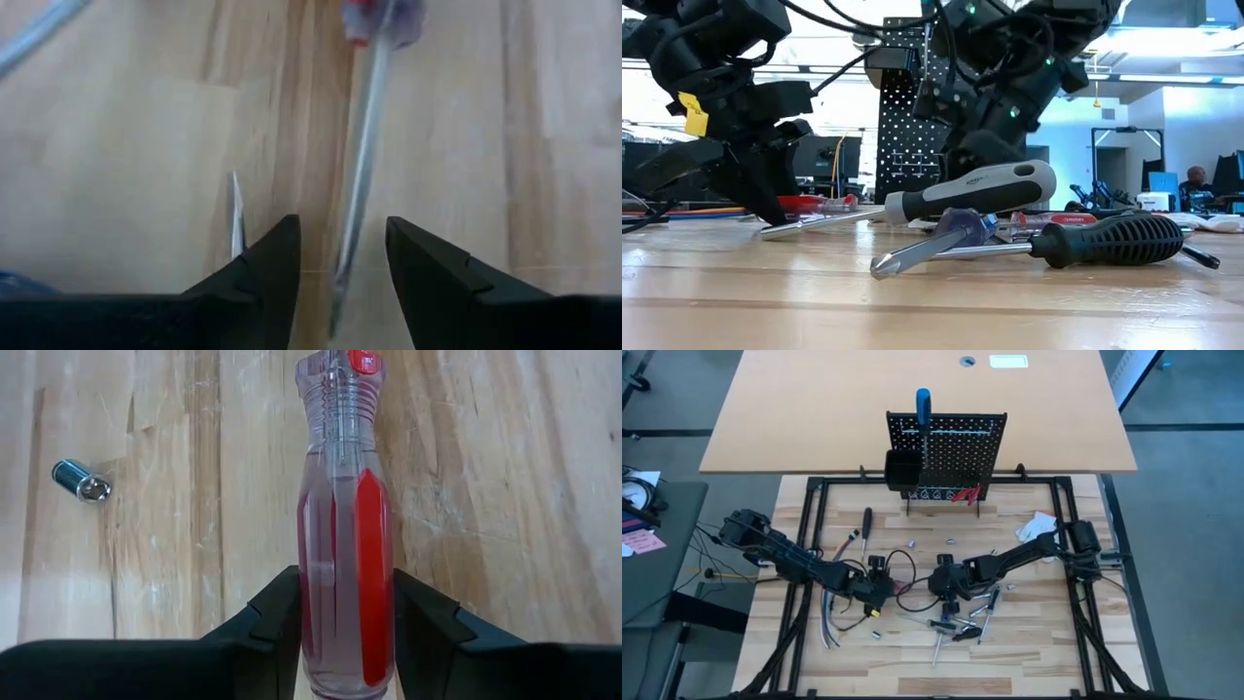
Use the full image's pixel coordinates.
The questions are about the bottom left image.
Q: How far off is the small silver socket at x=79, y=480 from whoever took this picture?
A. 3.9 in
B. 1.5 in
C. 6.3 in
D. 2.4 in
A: C.
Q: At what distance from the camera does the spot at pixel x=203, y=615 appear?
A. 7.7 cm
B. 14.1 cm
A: B.
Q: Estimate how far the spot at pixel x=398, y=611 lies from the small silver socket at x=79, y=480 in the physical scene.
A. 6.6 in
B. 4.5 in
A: A.
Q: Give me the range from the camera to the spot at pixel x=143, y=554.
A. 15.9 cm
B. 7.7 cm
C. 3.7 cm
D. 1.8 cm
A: A.
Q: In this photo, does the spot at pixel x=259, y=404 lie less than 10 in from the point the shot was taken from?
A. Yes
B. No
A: A.
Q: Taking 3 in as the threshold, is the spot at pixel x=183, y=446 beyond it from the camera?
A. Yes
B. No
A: A.
